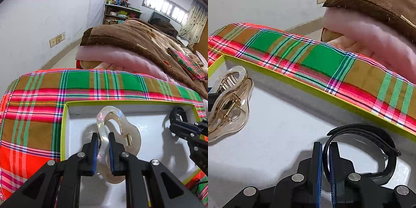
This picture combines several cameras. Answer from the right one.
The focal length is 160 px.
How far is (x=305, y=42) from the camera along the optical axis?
0.710 ft

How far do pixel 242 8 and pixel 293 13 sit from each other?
13.54 inches

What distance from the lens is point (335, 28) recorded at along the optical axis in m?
0.35

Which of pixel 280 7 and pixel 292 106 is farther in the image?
pixel 280 7

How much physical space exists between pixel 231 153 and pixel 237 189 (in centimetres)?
3.9

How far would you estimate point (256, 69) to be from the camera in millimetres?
165

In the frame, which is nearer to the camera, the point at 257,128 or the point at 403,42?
the point at 257,128

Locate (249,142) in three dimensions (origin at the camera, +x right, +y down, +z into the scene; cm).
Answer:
(-6.5, 3.9, 14.7)

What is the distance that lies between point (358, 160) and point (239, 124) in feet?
0.41

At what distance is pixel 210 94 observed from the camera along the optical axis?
135 mm

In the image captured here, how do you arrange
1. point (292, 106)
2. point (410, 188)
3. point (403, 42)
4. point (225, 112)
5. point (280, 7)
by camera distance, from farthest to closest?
point (280, 7) → point (403, 42) → point (292, 106) → point (225, 112) → point (410, 188)

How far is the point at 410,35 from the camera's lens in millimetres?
228

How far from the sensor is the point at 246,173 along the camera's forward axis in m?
0.13

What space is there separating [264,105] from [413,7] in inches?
14.86

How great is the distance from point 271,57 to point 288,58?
0.03 metres

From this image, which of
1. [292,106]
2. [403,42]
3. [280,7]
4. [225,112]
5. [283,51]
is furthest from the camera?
[280,7]

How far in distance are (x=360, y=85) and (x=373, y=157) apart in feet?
0.27

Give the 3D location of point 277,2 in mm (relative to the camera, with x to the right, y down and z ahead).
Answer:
(-218, -602, 765)

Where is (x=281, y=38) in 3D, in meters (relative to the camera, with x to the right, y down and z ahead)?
(-0.049, -0.104, 0.226)

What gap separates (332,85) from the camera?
0.17 m

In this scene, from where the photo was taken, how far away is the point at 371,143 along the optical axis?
136mm

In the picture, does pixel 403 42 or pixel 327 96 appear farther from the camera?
pixel 403 42

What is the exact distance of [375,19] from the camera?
0.858 feet
